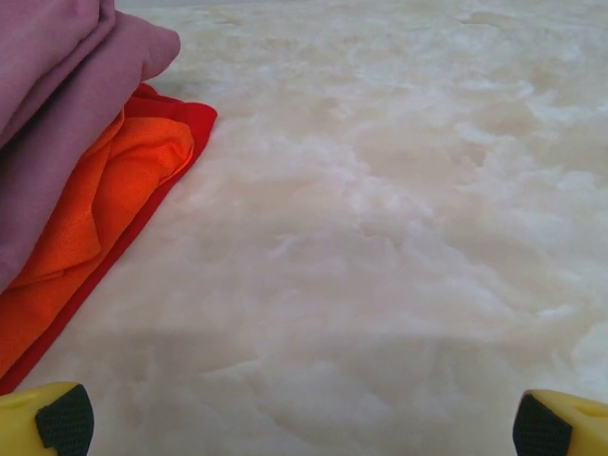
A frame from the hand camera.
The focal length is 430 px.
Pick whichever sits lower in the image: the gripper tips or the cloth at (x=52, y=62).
The gripper tips.

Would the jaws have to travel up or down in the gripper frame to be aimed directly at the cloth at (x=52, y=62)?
Up.

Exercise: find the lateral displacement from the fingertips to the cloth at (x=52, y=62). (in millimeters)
Left by 97 mm.

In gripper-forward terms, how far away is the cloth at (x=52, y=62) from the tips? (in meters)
0.109 m.

